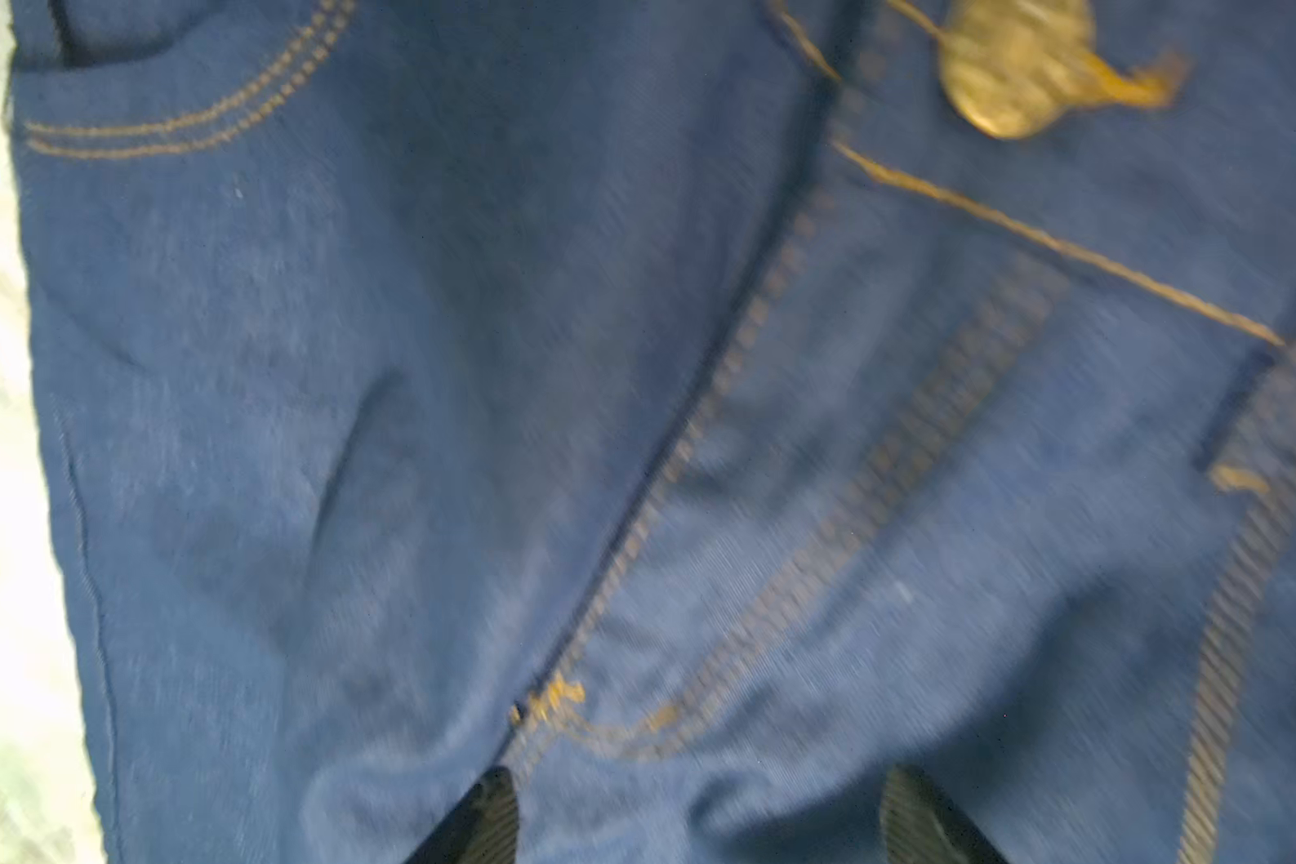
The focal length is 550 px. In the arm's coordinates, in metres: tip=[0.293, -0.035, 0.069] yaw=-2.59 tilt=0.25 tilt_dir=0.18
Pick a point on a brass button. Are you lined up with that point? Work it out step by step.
Brass button: at (1014, 60)
Where the gripper would land: (735, 615)
Offset right in the picture ≈ 0.042 m
Offset up in the picture ≈ 0.110 m
Picture right, in the arm's axes = (cos(yaw), sin(yaw)) = (cos(-2.59), sin(-2.59)) = (-0.852, -0.524)
Picture up, in the arm's axes = (-sin(yaw), cos(yaw)) = (0.524, -0.852)
Move = offset right × picture right + offset up × picture up = 0.042 × (-0.852, -0.524) + 0.110 × (0.524, -0.852) = (0.022, -0.116) m
Target = tip + move = (0.293, -0.035) + (0.022, -0.116) = (0.315, -0.151) m
Length of the move = √(0.022² + (-0.116)²) = 0.118 m
Lined up (within 0.02 m)? 0.118 ≥ 0.02, so no
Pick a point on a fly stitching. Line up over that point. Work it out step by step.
Fly stitching: at (555, 703)
Where the gripper would land: (735, 615)
Offset right in the picture ≈ -0.055 m
Offset up in the picture ≈ -0.040 m
Picture right, in the arm's axes = (cos(yaw), sin(yaw)) = (cos(-2.59), sin(-2.59)) = (-0.852, -0.524)
Picture up, in the arm's axes = (-sin(yaw), cos(yaw)) = (0.524, -0.852)
Move = offset right × picture right + offset up × picture up = -0.055 × (-0.852, -0.524) + (-0.040) × (0.524, -0.852) = (0.026, 0.063) m
Target = tip + move = (0.293, -0.035) + (0.026, 0.063) = (0.319, 0.028) m
Length of the move = √(0.026² + 0.063²) = 0.068 m
Already lined up (within 0.02 m)? 0.068 ≥ 0.02, so no
